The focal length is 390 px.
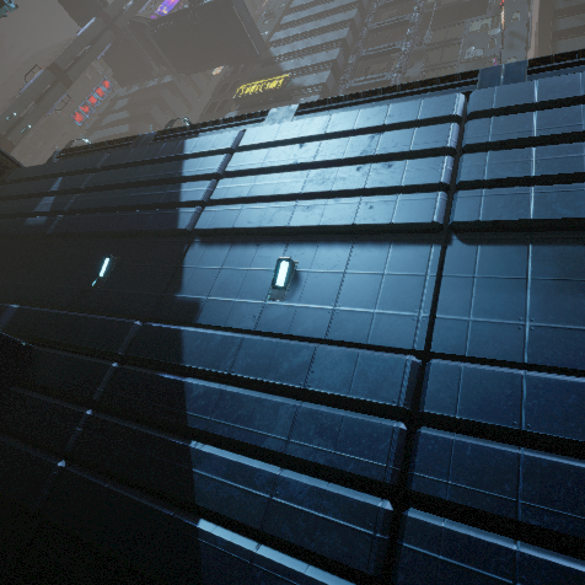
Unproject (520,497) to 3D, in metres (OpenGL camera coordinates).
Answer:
(2.52, -2.24, -4.20)

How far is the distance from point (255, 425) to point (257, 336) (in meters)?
1.59

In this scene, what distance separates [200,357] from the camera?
741 centimetres

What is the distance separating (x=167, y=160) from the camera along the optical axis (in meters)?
12.2

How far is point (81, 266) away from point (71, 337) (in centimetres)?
270

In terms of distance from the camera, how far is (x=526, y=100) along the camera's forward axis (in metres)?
6.94

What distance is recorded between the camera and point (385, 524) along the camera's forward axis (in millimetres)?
4740

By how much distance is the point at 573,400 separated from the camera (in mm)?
4372

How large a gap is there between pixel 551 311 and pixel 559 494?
231 cm

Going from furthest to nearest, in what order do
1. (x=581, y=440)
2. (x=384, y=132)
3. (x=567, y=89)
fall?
(x=384, y=132) > (x=567, y=89) > (x=581, y=440)

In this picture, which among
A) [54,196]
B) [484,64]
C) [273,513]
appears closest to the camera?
[273,513]

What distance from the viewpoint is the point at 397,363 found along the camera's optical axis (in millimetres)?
5607

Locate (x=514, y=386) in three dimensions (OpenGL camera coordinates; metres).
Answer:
(2.80, -1.18, -4.74)

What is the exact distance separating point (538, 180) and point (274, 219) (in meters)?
5.05

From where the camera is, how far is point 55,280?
1161cm

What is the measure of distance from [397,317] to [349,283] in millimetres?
1165

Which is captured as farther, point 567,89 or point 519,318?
point 567,89

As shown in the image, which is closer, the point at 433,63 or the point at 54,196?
the point at 54,196

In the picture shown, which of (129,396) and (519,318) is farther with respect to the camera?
(129,396)

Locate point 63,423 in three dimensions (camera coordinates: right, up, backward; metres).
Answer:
(-4.33, -2.48, -8.17)

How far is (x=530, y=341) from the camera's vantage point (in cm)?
509

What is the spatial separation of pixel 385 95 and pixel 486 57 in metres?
23.7

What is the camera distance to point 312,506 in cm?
521
